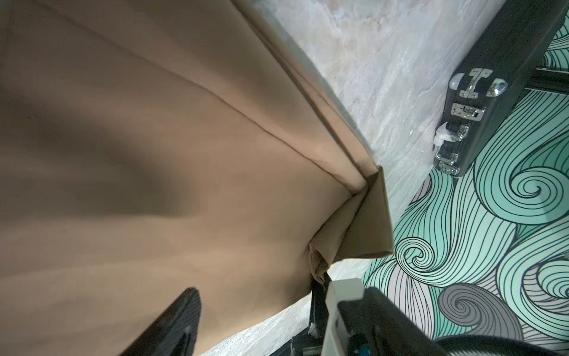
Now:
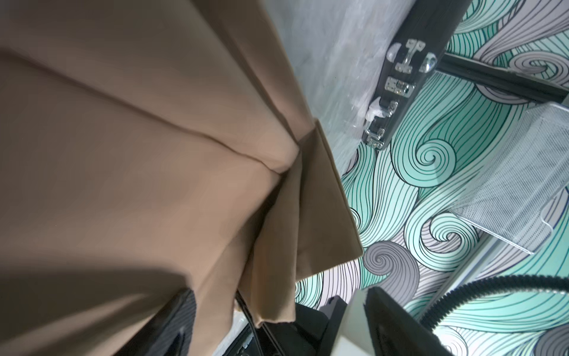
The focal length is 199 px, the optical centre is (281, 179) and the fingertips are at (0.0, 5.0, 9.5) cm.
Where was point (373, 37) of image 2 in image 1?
[424, 74]
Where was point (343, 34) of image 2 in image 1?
[387, 80]
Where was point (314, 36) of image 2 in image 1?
[361, 86]
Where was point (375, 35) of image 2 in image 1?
[427, 72]
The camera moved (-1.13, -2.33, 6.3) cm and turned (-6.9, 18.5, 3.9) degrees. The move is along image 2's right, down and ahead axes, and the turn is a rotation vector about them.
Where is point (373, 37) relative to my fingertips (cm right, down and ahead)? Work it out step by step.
In image 1: (424, 74)
Lens distortion: small
With the camera's turn undone = (424, 74) rotated by (6.9, -18.5, -3.9) degrees = (342, 54)
Disparity in x = 342 − 373 = -31 px
Pixels from centre = 342 − 281 = 61 px
Depth = (focal length × move right − pixels from centre × move ahead) / disparity = (199 × (-1.13) − 61 × 6.3) / (-31) = (-224.87 − 384.3) / (-31) = -609.17 / (-31) = 19.7 cm
Right of the camera ≈ 9.1 cm
Down from the camera ≈ -13.2 cm
From the fingertips = (right, down, depth) − fingertips = (9.1, -13.2, 19.7) − (0.0, 5.0, 9.5) = (9.1, -18.2, 10.2) cm
Would closing now pinch that exact spot? no
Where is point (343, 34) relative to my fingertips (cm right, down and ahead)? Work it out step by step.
In image 1: (387, 80)
Lens distortion: small
With the camera's turn undone = (387, 80) rotated by (6.9, -18.5, -3.9) degrees = (312, 56)
Disparity in x = 312 − 343 = -31 px
Pixels from centre = 312 − 281 = 31 px
Depth = (focal length × move right − pixels from centre × move ahead) / disparity = (199 × (-1.13) − 31 × 6.3) / (-31) = (-224.87 − 195.3) / (-31) = -420.17 / (-31) = 13.6 cm
Right of the camera ≈ 4.2 cm
Down from the camera ≈ -9.3 cm
From the fingertips = (right, down, depth) − fingertips = (4.2, -9.3, 13.6) − (0.0, 5.0, 9.5) = (4.2, -14.3, 4.1) cm
Would closing now pinch that exact spot? no
